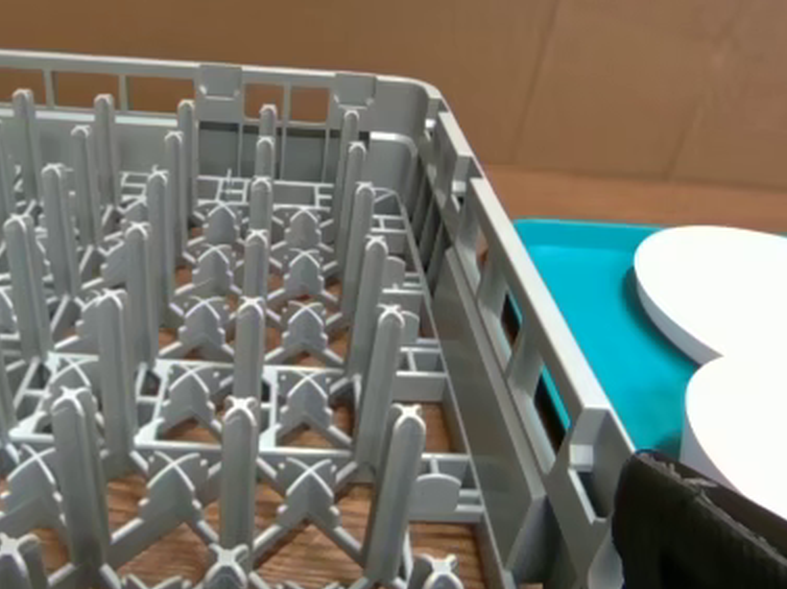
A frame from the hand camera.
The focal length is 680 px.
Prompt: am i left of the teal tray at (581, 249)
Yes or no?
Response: yes

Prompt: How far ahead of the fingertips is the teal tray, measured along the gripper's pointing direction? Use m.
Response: Approx. 0.35 metres.

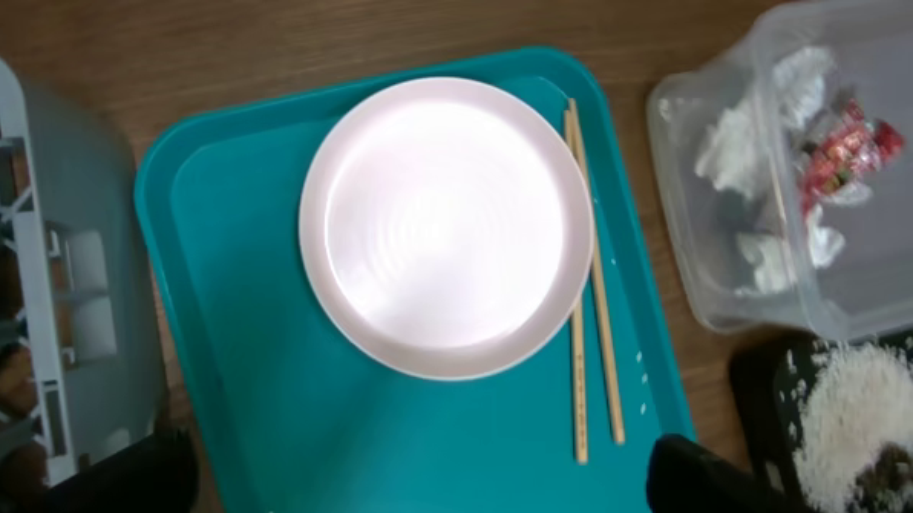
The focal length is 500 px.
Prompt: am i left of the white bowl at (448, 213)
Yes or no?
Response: yes

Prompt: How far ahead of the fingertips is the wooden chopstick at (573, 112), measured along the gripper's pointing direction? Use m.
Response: Approx. 0.29 metres.

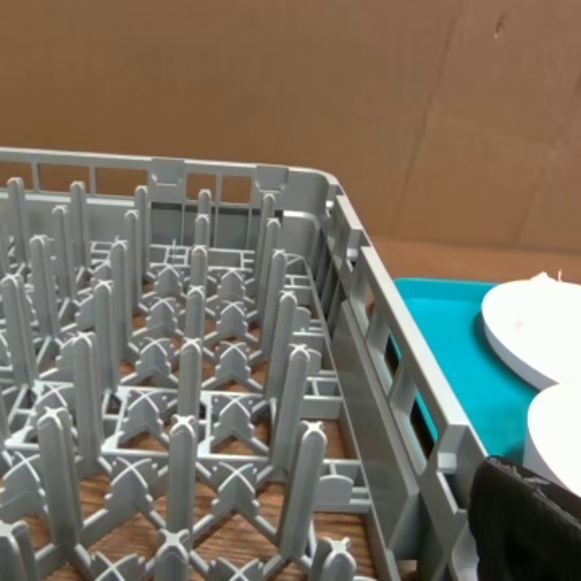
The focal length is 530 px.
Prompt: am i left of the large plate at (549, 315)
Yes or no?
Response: yes

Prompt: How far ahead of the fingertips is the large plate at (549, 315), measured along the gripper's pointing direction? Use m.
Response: Approx. 0.32 metres.

